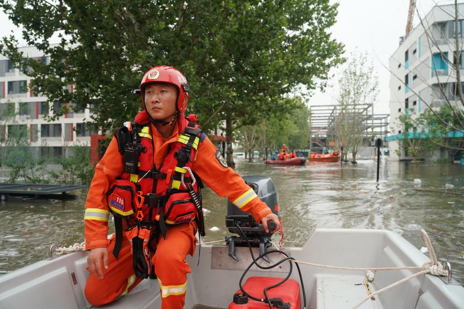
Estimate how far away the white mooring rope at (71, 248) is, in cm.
268.0
